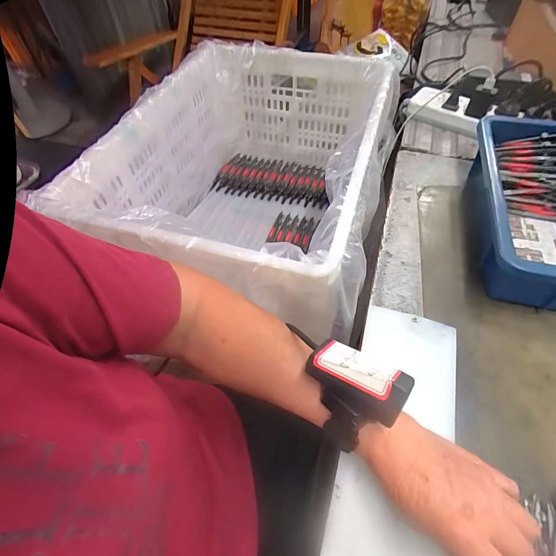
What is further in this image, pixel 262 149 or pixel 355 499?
pixel 262 149

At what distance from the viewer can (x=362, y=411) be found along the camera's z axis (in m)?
0.230

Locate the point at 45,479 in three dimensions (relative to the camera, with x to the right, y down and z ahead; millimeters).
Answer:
(-109, 95, 161)

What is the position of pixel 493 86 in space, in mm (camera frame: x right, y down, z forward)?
(338, -301, 536)

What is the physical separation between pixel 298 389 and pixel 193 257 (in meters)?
0.164

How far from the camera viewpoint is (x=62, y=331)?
19.1 cm

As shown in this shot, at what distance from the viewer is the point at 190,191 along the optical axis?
2.151ft

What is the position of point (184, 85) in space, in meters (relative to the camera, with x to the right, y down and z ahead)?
(-0.158, -0.323, 0.573)

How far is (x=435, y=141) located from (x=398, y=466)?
1.727 feet

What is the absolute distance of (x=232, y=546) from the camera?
0.296 metres

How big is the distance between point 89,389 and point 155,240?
0.600 ft

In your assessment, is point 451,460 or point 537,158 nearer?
point 451,460

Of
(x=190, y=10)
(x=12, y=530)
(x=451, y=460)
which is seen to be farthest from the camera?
(x=190, y=10)

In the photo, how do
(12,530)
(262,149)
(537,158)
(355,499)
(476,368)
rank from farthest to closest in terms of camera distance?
(262,149) > (537,158) > (476,368) > (355,499) > (12,530)

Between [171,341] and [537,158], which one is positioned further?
[537,158]

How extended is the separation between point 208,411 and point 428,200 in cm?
41.1

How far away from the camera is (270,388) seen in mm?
271

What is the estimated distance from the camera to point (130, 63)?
120.5 cm

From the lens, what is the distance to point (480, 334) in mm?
372

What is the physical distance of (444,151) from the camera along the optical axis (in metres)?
0.562

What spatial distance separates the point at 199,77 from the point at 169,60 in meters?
1.231

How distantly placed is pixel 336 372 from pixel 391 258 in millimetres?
242

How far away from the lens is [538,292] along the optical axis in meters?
0.357
